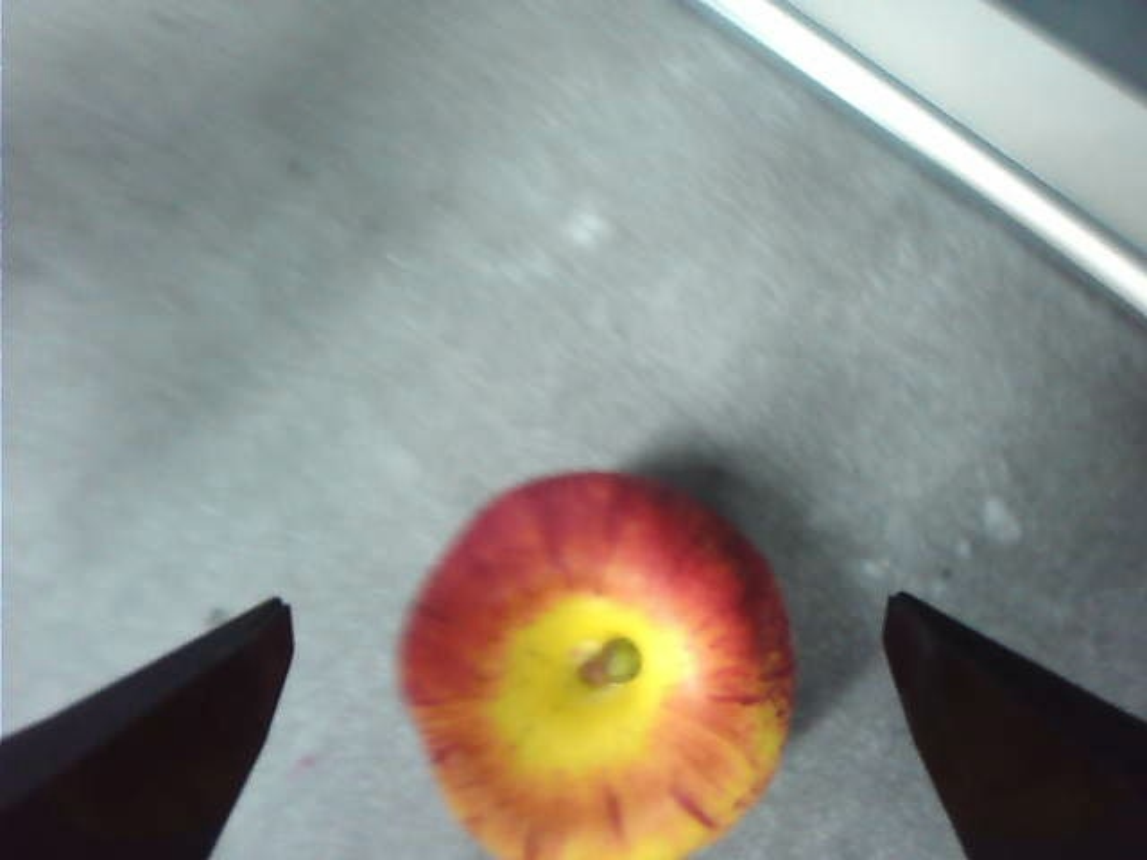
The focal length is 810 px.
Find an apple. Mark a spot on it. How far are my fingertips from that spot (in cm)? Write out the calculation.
Where the fingertips would meet: pixel (594, 621), depth ≈ 12.3 cm
Apple: pixel (599, 649), depth ≈ 12.8 cm
Forward = object depth - fingertip depth = 12.8 - 12.3 = 0.5 cm
Right of the fingertips ≈ 0.1 cm
Down from the fingertips ≈ 0.6 cm
Total distance = √(forward² + right² + down²) = √(0.5² + 0.1² + 0.6²) = 0.8 cm
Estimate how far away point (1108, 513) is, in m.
0.177
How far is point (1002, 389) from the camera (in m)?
0.185
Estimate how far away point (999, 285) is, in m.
0.190
